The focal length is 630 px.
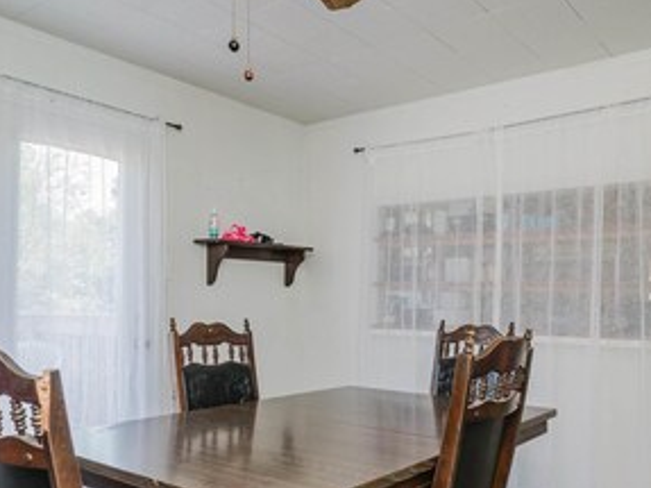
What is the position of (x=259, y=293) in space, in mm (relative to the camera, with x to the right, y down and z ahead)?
(-439, 349, 4248)

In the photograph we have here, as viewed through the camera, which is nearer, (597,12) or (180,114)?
(597,12)

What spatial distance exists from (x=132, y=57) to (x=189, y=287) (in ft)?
4.25

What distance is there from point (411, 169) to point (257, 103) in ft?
3.61

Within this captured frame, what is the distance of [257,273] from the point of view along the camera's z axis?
13.9 ft

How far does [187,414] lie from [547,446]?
2.09 meters

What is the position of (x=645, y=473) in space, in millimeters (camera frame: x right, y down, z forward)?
(1605, 1153, 3045)

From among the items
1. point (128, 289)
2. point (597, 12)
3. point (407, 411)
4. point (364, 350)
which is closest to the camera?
point (407, 411)

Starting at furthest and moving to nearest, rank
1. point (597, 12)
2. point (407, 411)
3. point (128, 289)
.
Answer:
point (128, 289), point (597, 12), point (407, 411)

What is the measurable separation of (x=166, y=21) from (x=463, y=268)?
6.84ft

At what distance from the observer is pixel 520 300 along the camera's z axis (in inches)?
138

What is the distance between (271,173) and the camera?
4.43 metres

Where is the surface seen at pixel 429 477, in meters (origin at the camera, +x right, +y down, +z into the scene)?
(0.29, 0.66, 1.71)

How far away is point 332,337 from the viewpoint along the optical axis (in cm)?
438

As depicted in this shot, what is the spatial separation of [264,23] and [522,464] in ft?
8.78

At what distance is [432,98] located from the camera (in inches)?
160

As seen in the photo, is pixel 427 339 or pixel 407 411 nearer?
pixel 407 411

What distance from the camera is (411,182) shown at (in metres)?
4.06

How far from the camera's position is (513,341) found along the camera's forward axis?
1.68 metres

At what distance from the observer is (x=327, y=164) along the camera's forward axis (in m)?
4.57

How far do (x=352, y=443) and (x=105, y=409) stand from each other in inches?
72.3

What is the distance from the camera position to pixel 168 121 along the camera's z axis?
3.74m

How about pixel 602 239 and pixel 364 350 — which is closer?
pixel 602 239
